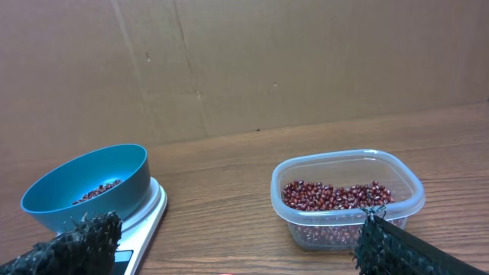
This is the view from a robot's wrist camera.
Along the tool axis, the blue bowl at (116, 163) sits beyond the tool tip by 306 millimeters.
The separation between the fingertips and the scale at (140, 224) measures 315 millimeters.
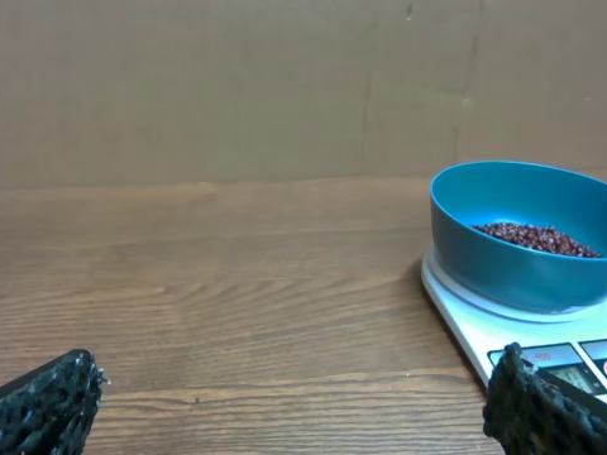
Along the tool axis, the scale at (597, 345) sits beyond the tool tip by 162 millimeters.
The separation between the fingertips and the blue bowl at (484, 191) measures 362 millimeters.
